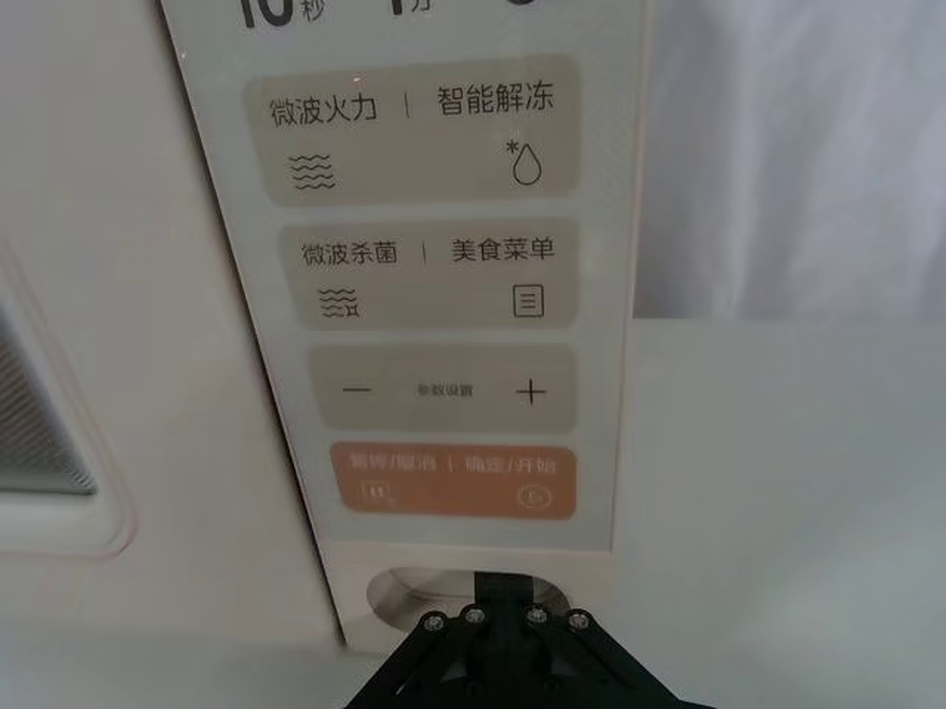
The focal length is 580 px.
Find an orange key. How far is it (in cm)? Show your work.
Pixel: (451, 482)
Edge pixels: (337, 478), (575, 483)
Size in the image = √((575 - 337)² + (483 - 478)²) = 238 px
Actual size ≈ 5.8 cm
Distance from the camera = focal length · actual size / size in the image = 580 · 5.8 / 238 = 14.1 cm
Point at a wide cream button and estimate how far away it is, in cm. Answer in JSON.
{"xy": [402, 596], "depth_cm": 16.6}
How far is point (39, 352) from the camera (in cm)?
13.9
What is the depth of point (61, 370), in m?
0.14
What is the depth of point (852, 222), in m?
0.42
